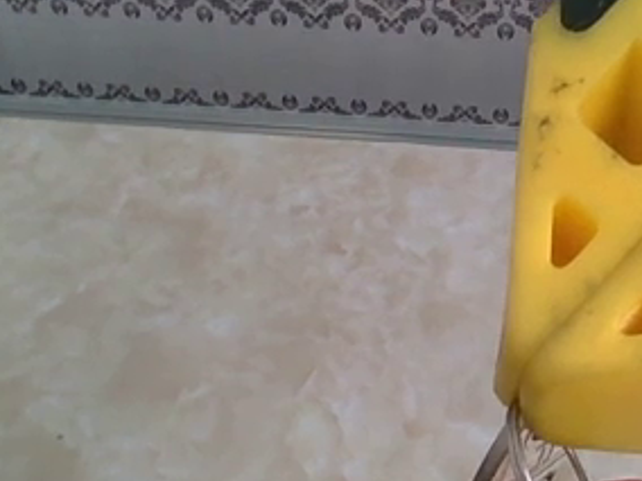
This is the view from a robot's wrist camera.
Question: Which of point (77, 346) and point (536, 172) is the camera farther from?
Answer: Point (77, 346)

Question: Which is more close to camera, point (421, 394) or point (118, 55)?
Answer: Point (421, 394)

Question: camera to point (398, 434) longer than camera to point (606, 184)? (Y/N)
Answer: Y

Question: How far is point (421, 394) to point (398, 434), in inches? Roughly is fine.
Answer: 1 inch

